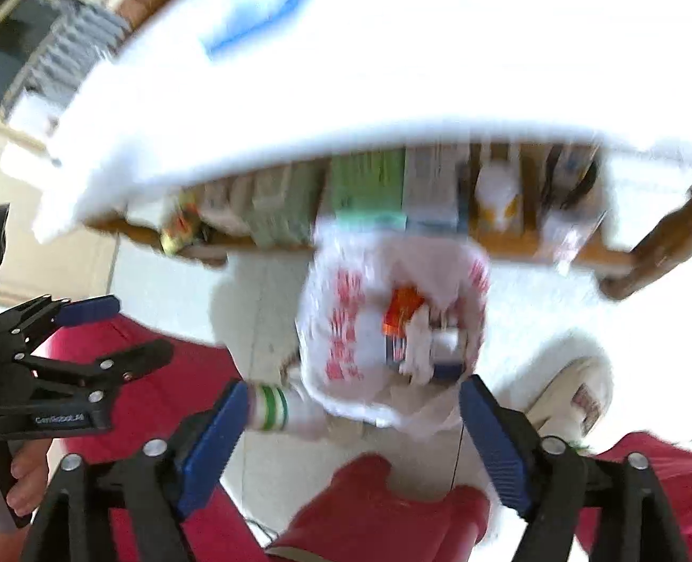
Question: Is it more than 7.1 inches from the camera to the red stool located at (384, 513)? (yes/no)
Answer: Yes.

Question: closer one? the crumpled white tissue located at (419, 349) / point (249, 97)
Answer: point (249, 97)

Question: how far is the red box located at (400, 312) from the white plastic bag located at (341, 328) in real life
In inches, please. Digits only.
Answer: 4.3

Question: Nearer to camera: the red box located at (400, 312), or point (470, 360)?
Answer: point (470, 360)

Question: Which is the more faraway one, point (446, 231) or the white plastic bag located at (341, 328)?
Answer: white plastic bag located at (341, 328)

